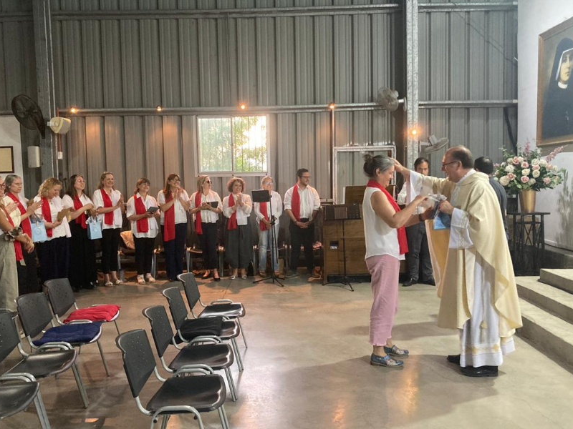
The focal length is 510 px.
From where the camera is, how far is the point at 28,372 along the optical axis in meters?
3.15

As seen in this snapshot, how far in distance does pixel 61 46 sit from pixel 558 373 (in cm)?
912

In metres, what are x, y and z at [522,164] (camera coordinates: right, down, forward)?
(3.43, -0.72, 7.43)

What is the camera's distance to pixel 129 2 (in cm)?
913

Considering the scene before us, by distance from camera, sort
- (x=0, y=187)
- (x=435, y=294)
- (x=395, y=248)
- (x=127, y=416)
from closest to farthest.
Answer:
(x=127, y=416), (x=395, y=248), (x=0, y=187), (x=435, y=294)

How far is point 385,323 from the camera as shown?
4.11 meters

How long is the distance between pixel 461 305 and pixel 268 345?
1860 mm

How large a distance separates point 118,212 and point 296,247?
2873mm

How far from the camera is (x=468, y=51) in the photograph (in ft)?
30.6

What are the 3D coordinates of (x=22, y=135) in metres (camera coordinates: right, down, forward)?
(-4.76, -1.43, 9.09)

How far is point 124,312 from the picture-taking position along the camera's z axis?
20.3 ft

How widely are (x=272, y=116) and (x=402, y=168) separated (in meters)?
5.42

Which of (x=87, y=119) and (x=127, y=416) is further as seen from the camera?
(x=87, y=119)

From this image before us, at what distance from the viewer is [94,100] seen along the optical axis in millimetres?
9205

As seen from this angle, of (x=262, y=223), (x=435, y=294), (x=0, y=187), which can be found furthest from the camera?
(x=262, y=223)

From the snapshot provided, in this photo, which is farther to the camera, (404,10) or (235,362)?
(404,10)

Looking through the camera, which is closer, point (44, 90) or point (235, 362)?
point (235, 362)

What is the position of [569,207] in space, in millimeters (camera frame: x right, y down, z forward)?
(4179, -101, 7585)

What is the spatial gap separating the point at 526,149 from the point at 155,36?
6.60 metres

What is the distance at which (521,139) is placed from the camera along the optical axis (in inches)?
359

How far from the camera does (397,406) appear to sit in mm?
3479

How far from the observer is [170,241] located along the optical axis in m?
7.93

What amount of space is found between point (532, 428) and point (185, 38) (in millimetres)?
8275
